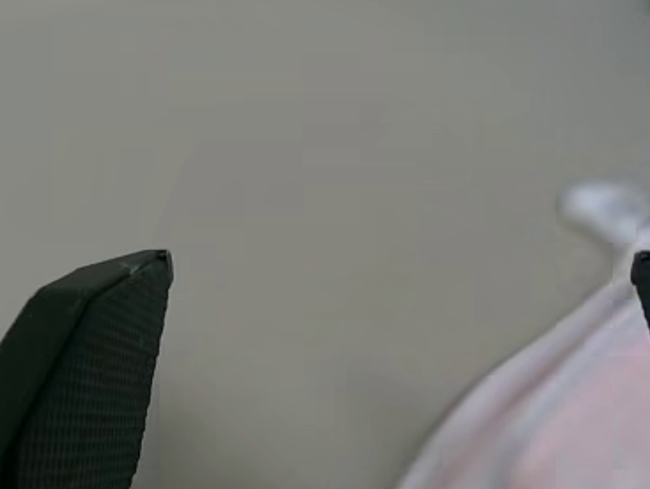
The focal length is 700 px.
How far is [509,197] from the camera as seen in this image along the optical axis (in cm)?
30.2

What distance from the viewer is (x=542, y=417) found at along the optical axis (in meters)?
0.219

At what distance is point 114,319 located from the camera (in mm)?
82

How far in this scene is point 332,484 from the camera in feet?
0.653

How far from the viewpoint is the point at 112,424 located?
81mm

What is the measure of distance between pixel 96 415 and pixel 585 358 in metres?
0.199

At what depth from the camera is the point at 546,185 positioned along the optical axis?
31.2 cm

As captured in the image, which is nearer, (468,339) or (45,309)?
(45,309)

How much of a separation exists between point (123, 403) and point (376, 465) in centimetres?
13.4

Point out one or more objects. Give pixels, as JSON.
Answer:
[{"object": "towel", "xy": [615, 463]}]

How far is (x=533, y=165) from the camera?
32.1 centimetres

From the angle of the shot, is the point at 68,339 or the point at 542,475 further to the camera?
the point at 542,475

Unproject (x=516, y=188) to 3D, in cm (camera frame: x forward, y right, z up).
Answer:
(30.7, 8.5, 2.5)

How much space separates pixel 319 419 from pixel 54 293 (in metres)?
0.147

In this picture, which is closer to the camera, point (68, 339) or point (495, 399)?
point (68, 339)

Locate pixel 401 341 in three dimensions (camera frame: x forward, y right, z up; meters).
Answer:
(0.240, 0.026, -0.033)

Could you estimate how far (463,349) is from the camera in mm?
239
